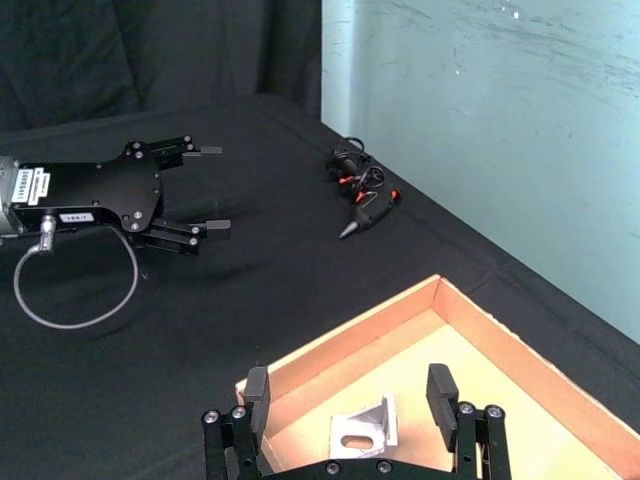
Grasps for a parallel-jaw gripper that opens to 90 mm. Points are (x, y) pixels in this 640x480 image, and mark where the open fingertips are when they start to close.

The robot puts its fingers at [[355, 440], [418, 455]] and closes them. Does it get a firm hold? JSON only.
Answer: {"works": true}

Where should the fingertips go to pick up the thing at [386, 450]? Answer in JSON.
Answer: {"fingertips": [[371, 401], [376, 470]]}

